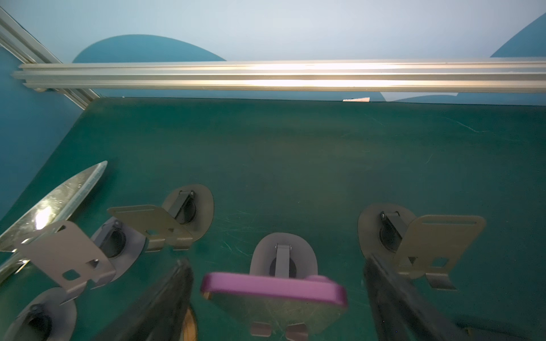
**Question:** If the purple phone and the silver pointed metal blade were swept rightward together in the camera's view, which of the purple phone or the silver pointed metal blade would be at the back, liable to be bumped from behind?
A: the purple phone
B: the silver pointed metal blade
**Answer:** B

**Question:** Horizontally in the camera view, the space between the purple phone and the silver pointed metal blade lies on which side of the purple phone, right or left?
A: right
B: left
**Answer:** B

